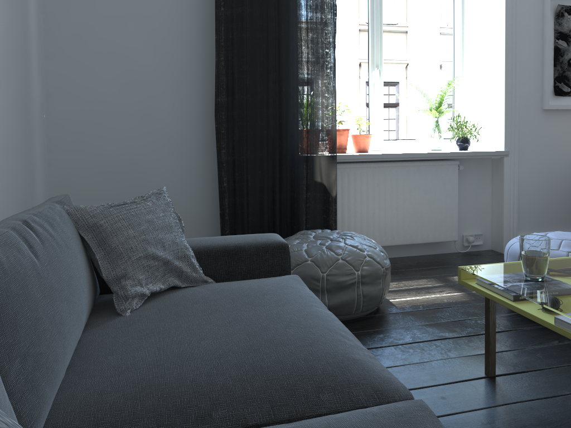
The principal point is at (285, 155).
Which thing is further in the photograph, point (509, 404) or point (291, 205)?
point (291, 205)

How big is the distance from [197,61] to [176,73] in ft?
0.50

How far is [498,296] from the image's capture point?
5.43 ft

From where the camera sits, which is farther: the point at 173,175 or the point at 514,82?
the point at 514,82

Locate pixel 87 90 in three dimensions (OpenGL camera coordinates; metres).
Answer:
(-1.18, 0.39, -2.94)

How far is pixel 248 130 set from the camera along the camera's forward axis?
302 cm

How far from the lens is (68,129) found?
2920 mm

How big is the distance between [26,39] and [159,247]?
158 centimetres

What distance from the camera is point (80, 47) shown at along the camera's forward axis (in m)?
2.92

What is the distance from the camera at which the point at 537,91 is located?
12.2ft

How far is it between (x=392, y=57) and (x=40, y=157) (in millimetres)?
2643

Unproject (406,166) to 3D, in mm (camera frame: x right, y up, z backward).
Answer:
(862, -81, -3488)

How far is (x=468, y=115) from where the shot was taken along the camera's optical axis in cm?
404

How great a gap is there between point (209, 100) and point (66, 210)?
1677 millimetres

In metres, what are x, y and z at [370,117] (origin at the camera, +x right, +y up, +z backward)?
(0.67, 0.30, -3.90)

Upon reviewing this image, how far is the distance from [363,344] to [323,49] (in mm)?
1815

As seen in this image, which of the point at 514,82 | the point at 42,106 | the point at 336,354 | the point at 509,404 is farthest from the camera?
the point at 514,82

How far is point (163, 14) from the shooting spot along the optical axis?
3.03 metres

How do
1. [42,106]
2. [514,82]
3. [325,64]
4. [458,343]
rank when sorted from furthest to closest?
[514,82]
[325,64]
[42,106]
[458,343]

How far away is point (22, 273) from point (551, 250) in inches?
87.3

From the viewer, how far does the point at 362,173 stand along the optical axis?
11.2 feet

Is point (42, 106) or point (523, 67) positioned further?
point (523, 67)

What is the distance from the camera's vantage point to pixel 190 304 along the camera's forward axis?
153 cm
